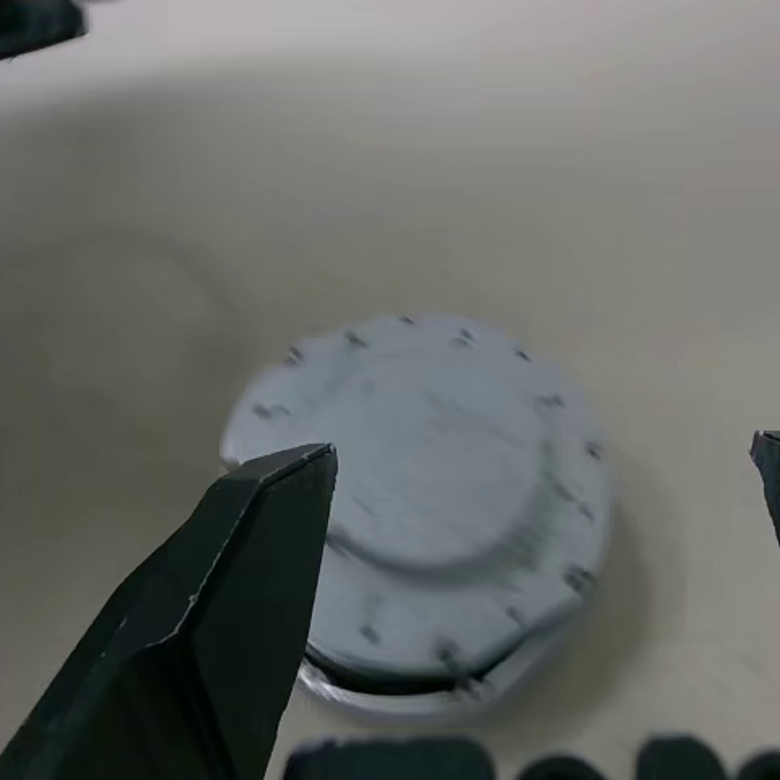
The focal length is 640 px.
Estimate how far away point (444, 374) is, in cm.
16.2
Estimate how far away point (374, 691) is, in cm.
13.3
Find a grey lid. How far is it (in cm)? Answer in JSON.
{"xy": [433, 472], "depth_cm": 14.3}
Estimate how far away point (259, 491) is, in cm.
7.6
